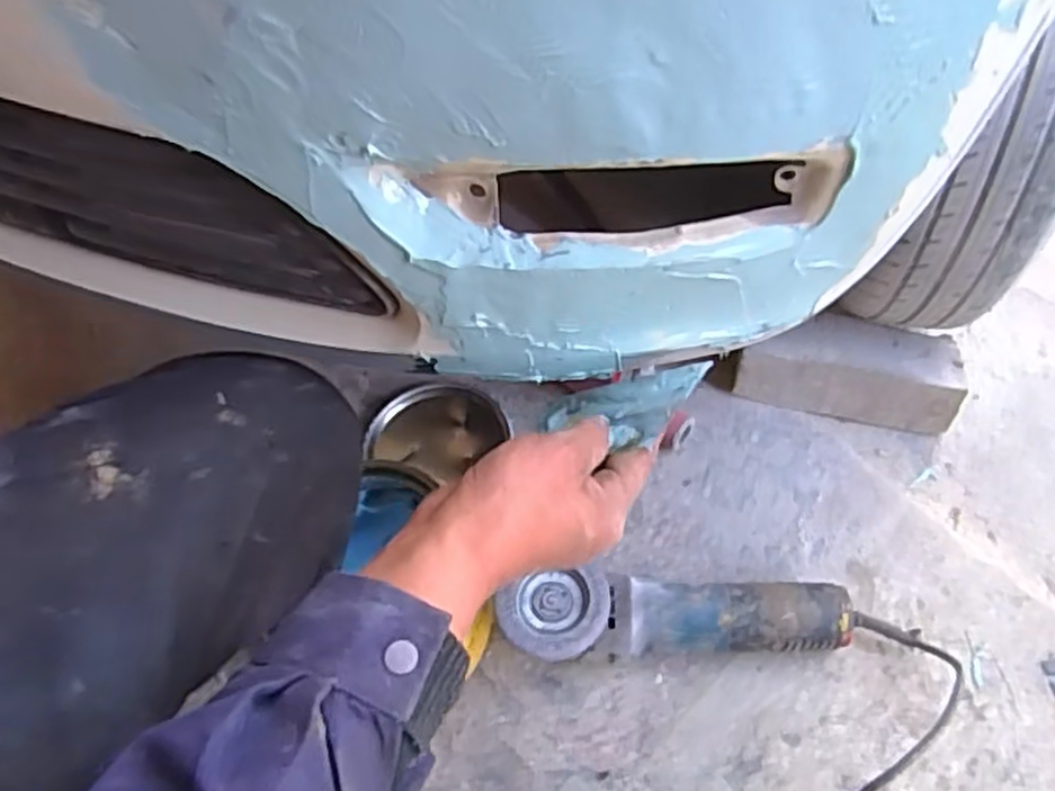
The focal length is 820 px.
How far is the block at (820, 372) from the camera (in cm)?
83.1
